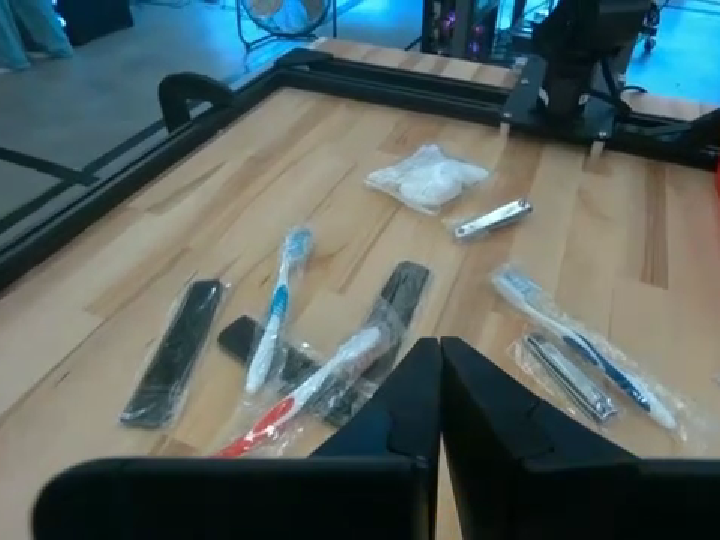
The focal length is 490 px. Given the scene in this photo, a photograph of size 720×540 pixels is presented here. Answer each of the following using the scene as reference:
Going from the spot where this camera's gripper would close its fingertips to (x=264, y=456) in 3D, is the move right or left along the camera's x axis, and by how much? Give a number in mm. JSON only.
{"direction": "left", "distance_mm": 75}

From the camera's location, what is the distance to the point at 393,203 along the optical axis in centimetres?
47.5

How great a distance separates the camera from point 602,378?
0.316 m

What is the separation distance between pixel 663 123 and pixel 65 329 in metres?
0.640

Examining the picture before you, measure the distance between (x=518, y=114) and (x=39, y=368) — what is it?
51.7 cm

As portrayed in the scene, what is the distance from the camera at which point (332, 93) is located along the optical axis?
0.660 m

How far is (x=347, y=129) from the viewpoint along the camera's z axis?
589 mm

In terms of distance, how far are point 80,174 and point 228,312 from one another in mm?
2103

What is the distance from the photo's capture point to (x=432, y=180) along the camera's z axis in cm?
46.4

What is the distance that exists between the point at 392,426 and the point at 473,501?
0.024m

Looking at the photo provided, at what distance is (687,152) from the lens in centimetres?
51.0

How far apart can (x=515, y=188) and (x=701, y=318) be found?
21.1 cm

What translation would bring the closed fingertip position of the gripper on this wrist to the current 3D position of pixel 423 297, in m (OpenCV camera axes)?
(0.032, 0.002, 0.274)

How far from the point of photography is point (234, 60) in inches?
120.95

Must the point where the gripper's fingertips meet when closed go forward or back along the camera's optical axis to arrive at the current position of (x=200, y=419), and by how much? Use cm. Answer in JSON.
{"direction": "forward", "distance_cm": 20.6}

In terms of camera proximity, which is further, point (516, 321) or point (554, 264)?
point (554, 264)

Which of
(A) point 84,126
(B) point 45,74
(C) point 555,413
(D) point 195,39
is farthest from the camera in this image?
(D) point 195,39

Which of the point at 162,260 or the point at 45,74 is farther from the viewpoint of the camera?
the point at 45,74

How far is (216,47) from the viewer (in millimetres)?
3242

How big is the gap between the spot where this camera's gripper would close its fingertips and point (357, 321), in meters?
0.260

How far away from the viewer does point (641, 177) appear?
1.647 feet

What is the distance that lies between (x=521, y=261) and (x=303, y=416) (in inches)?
8.85

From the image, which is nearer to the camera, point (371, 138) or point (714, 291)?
point (714, 291)

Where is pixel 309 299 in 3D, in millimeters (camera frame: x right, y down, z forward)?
(-38, 23, 385)

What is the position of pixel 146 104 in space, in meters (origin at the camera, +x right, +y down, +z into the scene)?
(-1.114, -0.870, 2.643)

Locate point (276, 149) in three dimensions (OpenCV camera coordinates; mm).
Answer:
(-92, -135, 556)

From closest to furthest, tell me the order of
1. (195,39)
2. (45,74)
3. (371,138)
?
(371,138) → (45,74) → (195,39)
